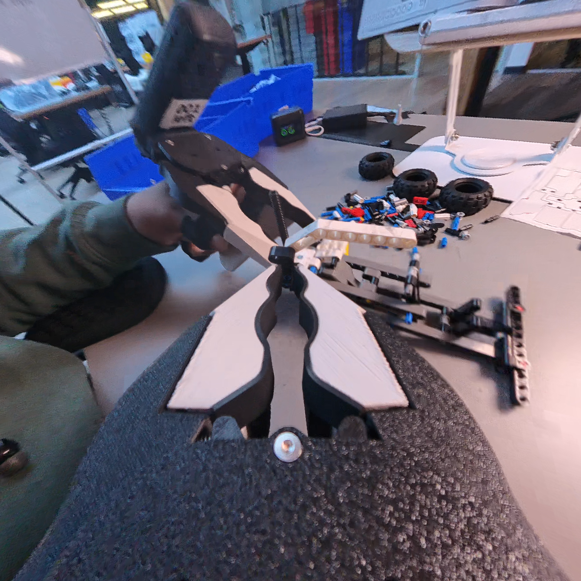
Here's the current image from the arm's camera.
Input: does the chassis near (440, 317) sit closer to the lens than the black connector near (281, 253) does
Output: No.
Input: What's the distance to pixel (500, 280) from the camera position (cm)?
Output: It's roughly 23.5 cm from the lens.
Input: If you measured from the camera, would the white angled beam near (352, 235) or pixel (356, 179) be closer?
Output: Pretty sure it's the white angled beam near (352, 235).
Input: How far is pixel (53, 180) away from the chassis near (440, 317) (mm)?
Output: It comes to 4660 mm.
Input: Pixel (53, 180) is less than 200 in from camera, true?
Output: Yes.
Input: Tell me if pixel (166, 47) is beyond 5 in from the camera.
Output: Yes.
